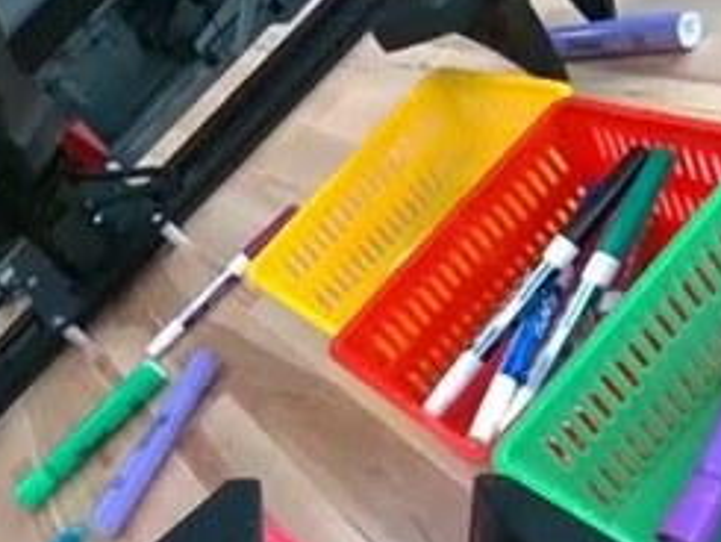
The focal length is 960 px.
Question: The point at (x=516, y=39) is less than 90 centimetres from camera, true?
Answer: yep

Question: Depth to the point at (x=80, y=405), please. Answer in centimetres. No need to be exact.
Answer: approximately 64 centimetres

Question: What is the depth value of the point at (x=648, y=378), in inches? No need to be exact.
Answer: approximately 13 inches

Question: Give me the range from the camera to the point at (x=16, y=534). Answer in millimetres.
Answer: approximately 577 millimetres

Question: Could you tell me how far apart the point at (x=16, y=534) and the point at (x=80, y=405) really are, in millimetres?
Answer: approximately 100 millimetres

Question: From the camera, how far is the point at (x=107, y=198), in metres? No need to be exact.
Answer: approximately 0.75 metres

